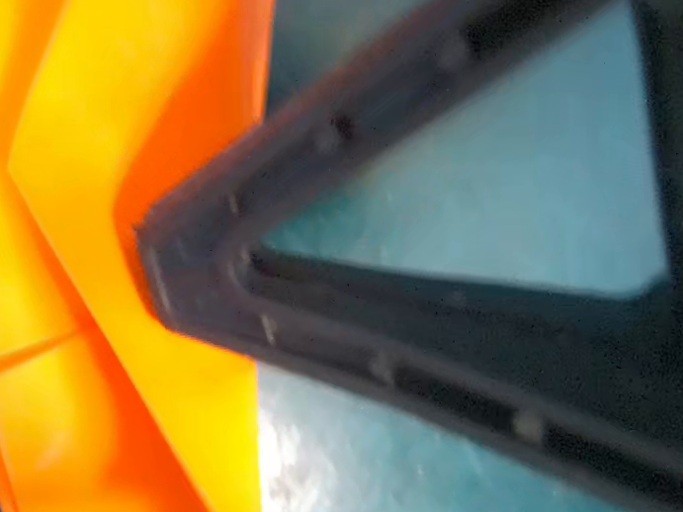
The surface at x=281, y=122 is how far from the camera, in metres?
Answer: ~0.078 metres
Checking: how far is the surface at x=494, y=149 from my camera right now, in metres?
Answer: ~0.154 metres
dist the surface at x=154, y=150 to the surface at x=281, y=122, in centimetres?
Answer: ~3.3 centimetres
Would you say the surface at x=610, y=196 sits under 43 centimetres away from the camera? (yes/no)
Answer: yes
